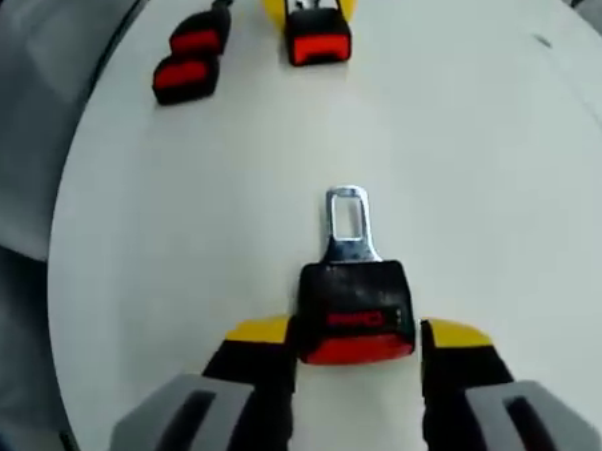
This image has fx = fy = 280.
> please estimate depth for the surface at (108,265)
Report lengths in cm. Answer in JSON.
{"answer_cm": 15.1}
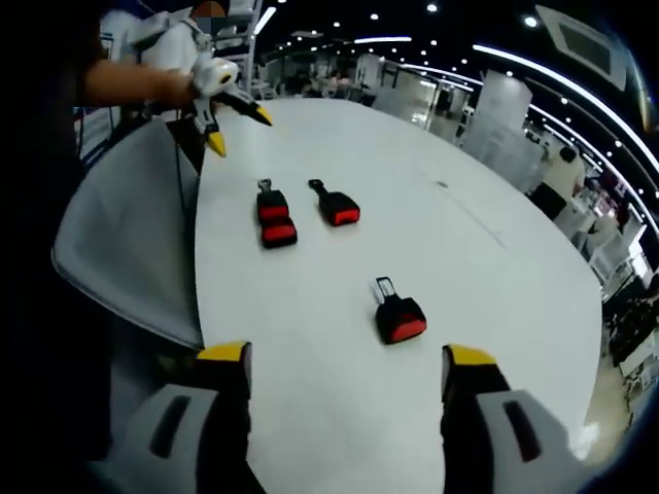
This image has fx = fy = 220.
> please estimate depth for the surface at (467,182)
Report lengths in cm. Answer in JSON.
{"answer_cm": 62.8}
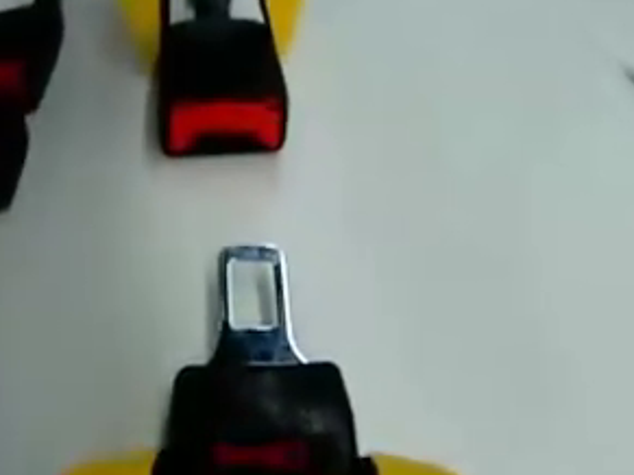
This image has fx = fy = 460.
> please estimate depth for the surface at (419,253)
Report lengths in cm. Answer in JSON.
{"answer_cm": 18.0}
